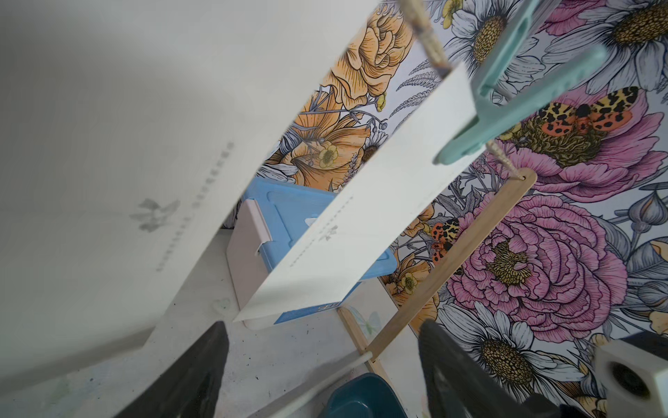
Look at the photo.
**Question:** How much reach is still needed along the approach axis to get level with the light green-blue clothespin?
**Answer:** 1.4 inches

**Question:** Figure out the distance from the fingertips to the blue-lidded box seen at x=279, y=209.
**Answer:** 14.1 inches

**Question:** To aim the TCP right at the light green-blue clothespin, is that up or down in the image?
**Answer:** up

**Question:** Would the gripper have to move left or right to meet the light green-blue clothespin?
**Answer:** right

